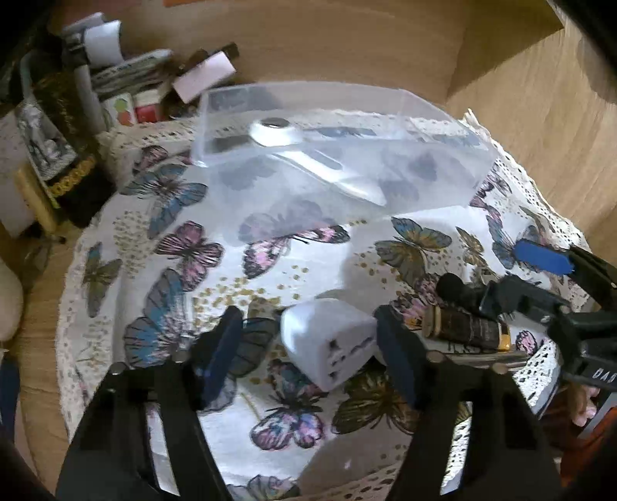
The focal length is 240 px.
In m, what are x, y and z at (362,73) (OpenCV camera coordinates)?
(0.090, -0.296, 0.312)

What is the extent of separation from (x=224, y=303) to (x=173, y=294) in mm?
35

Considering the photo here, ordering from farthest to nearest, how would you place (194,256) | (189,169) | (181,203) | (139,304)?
(189,169) > (181,203) > (194,256) > (139,304)

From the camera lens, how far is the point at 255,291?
14.0 cm

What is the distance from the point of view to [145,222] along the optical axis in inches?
6.41

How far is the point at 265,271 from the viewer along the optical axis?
5.90 inches

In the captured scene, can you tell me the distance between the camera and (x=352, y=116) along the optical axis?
0.299 metres

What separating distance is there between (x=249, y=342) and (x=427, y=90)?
1.688 ft

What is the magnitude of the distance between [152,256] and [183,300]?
0.155 feet

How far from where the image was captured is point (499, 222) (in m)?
0.213

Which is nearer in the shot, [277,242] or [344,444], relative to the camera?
[344,444]

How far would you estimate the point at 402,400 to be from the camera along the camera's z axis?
105 mm

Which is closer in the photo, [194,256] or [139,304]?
[139,304]

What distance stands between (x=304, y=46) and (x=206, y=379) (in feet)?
1.289

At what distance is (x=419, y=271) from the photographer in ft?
0.528

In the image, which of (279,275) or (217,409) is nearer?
(217,409)

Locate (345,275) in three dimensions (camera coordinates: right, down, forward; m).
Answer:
(0.024, 0.017, 0.154)

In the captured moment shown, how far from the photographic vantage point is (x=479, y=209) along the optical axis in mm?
220

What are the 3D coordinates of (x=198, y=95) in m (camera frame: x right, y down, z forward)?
(-0.130, -0.180, 0.212)

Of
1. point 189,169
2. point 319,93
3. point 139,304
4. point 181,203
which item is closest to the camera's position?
point 139,304

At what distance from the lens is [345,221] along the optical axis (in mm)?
180

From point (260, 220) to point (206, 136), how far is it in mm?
64

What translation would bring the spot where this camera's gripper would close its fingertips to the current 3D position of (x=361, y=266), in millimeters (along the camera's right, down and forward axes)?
(36, -23, 28)

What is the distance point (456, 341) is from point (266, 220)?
5.85 inches

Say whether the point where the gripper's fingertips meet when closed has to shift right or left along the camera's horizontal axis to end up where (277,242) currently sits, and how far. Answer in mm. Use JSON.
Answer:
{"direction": "left", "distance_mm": 22}

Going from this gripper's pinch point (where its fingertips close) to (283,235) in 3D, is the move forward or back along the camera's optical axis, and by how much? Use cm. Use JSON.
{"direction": "forward", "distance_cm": 3.8}

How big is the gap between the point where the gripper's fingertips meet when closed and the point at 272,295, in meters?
0.024
